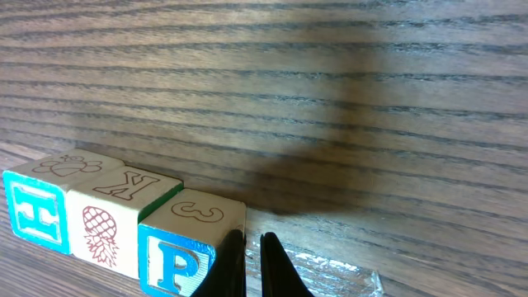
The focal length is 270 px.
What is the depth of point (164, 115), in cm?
11.1
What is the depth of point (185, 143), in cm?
11.2
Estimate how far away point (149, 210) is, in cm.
9.6
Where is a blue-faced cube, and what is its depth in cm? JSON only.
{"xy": [39, 181], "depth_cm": 9.8}
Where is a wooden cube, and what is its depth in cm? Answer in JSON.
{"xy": [114, 200], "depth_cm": 9.4}
